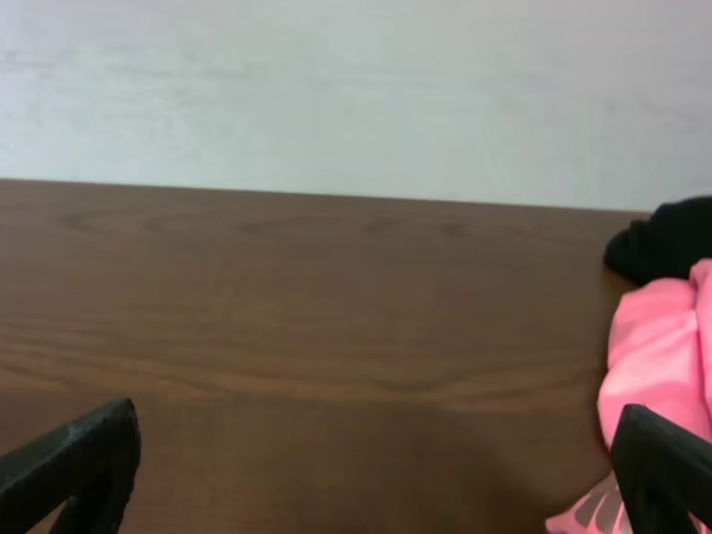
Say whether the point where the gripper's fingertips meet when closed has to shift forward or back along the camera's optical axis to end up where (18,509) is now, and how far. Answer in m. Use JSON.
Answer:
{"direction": "back", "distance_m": 0.028}

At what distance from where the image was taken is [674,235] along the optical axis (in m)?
0.456

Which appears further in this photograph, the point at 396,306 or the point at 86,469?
the point at 396,306

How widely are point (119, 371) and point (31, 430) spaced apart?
2.36 inches

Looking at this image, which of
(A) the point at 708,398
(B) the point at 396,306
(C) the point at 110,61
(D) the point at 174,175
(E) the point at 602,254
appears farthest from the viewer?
(D) the point at 174,175

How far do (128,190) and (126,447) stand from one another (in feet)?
1.908

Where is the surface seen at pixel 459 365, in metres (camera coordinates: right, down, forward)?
(0.077, 0.074, 0.357)

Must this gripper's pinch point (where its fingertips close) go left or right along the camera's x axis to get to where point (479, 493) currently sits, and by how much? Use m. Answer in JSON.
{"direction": "right", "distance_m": 0.066}

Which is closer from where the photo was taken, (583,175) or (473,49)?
(473,49)

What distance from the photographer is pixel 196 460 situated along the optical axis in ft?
0.926

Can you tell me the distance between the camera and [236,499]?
263 millimetres

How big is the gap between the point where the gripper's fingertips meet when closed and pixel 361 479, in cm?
19.9

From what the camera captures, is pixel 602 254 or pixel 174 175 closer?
pixel 602 254

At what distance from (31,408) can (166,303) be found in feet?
0.409

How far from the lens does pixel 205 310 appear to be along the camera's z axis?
15.91 inches

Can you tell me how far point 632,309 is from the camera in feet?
1.176

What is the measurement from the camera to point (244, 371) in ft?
1.135

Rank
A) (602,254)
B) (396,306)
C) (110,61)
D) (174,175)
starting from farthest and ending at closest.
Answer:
(174,175) → (110,61) → (602,254) → (396,306)

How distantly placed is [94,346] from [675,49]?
639 mm

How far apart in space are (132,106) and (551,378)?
1.788 ft

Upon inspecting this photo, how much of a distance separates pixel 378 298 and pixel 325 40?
0.990 feet

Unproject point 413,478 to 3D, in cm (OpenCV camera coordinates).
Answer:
(3.3, 12.2, 27.5)

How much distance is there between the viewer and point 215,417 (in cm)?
31.0

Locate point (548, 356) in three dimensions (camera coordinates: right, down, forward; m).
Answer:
(0.149, 0.070, 0.367)

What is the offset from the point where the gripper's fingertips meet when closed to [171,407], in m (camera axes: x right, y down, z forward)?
(-0.123, 0.056, 0.221)

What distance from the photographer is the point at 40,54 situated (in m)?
0.557

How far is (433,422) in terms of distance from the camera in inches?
12.23
